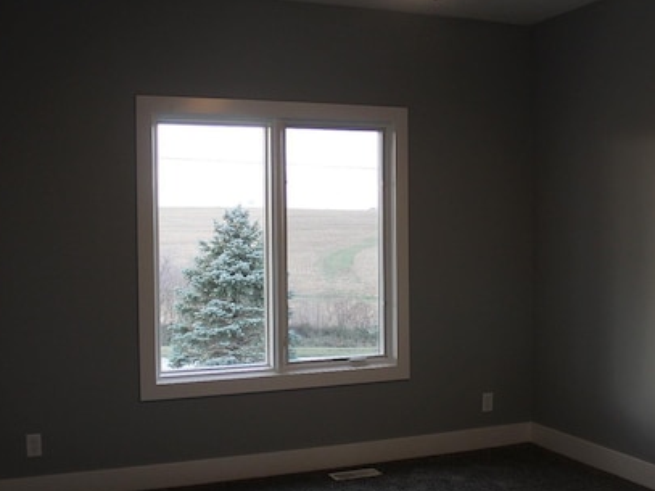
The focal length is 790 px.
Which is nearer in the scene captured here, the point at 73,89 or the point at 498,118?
the point at 73,89

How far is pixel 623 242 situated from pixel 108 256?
2.79m

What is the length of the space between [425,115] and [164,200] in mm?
1634

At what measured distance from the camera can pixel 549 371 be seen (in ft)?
16.2

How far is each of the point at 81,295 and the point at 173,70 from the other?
1.29 meters

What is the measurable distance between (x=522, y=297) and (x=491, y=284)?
25 cm

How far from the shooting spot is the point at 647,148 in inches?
163

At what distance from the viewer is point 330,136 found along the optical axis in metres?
4.71

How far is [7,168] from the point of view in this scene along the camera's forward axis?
4033mm

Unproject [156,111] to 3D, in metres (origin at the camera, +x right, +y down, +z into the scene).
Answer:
(-0.91, -0.71, 4.26)

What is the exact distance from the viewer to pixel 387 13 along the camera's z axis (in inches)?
184

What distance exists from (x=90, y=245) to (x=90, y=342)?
504 mm

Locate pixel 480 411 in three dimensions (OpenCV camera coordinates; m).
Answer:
(0.97, 1.05, 4.96)

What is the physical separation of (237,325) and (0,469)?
141 cm

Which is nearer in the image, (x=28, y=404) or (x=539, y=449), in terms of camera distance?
(x=28, y=404)

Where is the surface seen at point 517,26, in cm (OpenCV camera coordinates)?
(121, -140, 499)

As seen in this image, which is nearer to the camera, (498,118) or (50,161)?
(50,161)

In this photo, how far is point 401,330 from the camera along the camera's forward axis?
4.75 meters

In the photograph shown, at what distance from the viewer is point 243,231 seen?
4581mm

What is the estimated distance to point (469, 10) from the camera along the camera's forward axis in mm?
4655

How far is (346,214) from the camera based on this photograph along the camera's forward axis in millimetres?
4786
